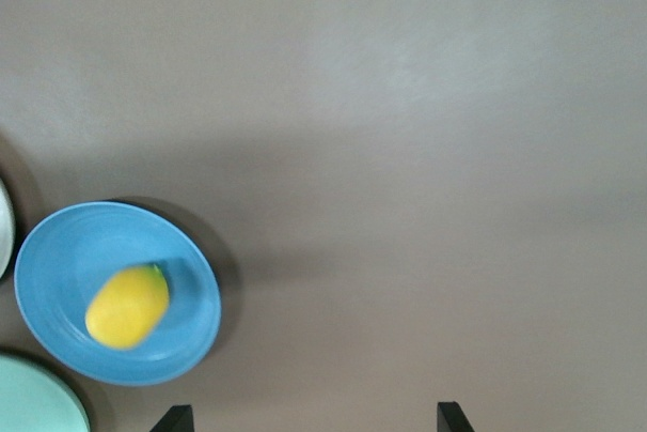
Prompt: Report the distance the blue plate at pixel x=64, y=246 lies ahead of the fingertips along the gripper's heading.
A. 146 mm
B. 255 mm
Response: B

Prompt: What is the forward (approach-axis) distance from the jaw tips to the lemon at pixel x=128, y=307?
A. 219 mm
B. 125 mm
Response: A

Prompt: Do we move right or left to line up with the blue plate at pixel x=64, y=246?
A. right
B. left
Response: B

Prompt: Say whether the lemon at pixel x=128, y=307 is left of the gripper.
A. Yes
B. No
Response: A

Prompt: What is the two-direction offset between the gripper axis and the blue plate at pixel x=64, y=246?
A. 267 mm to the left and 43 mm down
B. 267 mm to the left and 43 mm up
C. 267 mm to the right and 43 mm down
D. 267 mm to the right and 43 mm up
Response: B

